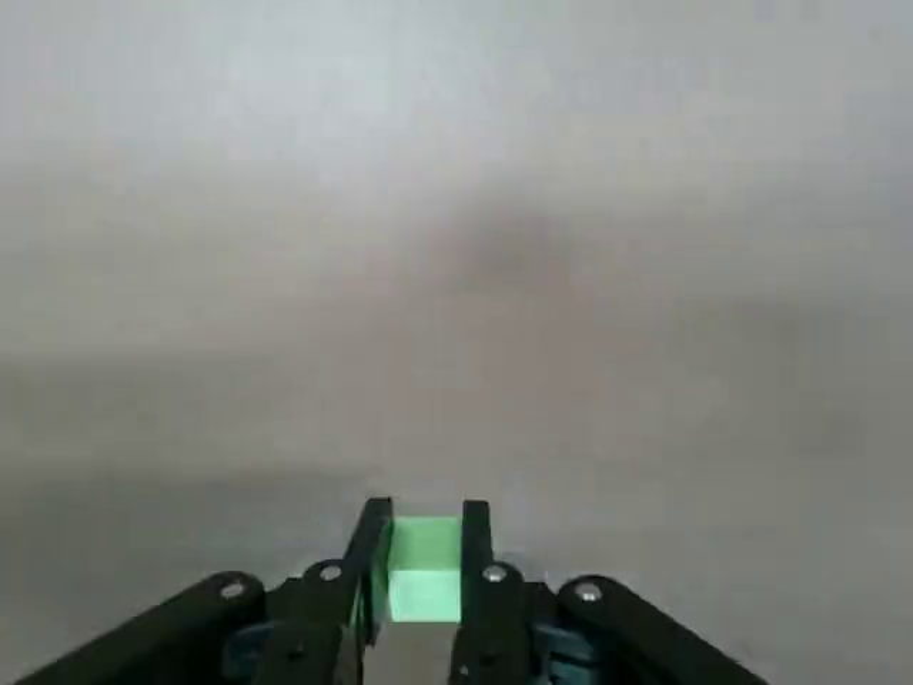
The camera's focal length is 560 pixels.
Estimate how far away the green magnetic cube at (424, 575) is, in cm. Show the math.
Actual size ≈ 2.5 cm
Opposite edges: (424, 517), (424, 621)
Apparent size = 621 - 517 = 104 px
Depth = focal length * actual size / apparent size = 560 * 2.5 / 104 = 13.5 cm
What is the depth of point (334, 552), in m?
0.243
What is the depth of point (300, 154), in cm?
19.7
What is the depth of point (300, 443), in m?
0.233
